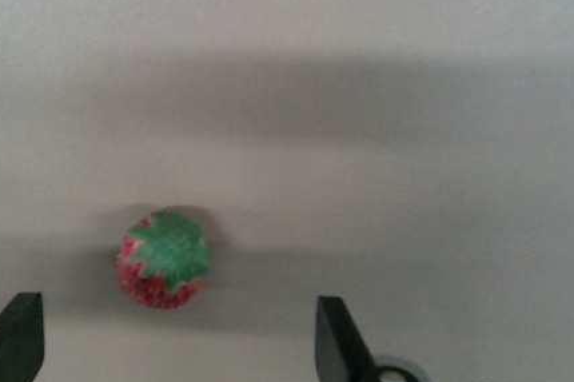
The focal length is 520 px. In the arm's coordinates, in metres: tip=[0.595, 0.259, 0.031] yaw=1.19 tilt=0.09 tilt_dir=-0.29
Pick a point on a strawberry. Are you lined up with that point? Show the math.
Strawberry: at (163, 261)
Spot straight below the gripper: (185, 293)
Offset right in the image ≈ -0.006 m
Offset up in the image ≈ 0.013 m
Image right, in the arm's axes = (cos(yaw), sin(yaw)) = (cos(1.19), sin(1.19)) = (0.372, 0.928)
Image up, in the arm's axes = (-sin(yaw), cos(yaw)) = (-0.928, 0.372)
Move = offset right × image right + offset up × image up = -0.006 × (0.372, 0.928) + 0.013 × (-0.928, 0.372) = (-0.014, -0.001) m
Goal = tip + move = (0.595, 0.259) + (-0.014, -0.001) = (0.581, 0.258) m
Distance to move = √((-0.014)² + (-0.001)²) = 0.014 m
Lined up (within 0.02 m)? 0.014 < 0.02, so yes
